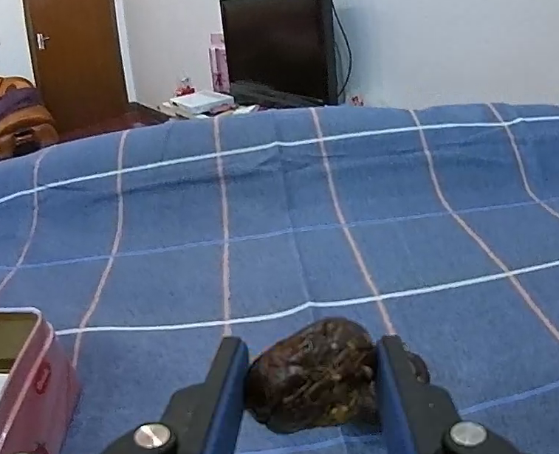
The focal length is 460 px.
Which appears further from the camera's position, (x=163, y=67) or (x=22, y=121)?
(x=163, y=67)

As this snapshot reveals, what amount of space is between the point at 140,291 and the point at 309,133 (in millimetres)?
197

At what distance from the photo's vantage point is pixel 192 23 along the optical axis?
2.67 meters

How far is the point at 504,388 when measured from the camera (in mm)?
186

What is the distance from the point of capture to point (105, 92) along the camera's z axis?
404.8 centimetres

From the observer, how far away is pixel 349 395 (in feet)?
0.33

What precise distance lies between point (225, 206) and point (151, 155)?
0.09 meters

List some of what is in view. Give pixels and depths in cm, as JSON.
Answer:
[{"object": "pink tin", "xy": [46, 381], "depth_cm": 18.1}, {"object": "dark wrinkled fruit", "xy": [312, 384], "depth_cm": 10.1}, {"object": "table", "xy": [397, 204], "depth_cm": 35.7}]

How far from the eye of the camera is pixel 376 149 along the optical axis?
0.38 m

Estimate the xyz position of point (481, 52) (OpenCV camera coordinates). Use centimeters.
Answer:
(58.3, -51.6, 115.3)

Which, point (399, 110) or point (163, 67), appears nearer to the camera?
point (399, 110)

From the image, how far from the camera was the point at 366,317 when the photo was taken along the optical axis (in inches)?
9.65

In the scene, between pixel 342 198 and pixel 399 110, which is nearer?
pixel 342 198

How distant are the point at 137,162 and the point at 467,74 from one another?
3.828ft

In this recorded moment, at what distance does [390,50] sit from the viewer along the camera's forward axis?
145.4 cm

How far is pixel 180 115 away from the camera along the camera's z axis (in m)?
2.23

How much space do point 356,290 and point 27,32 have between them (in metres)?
4.28

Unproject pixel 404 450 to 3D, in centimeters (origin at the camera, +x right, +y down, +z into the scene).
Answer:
(2.3, 4.3, 7.6)
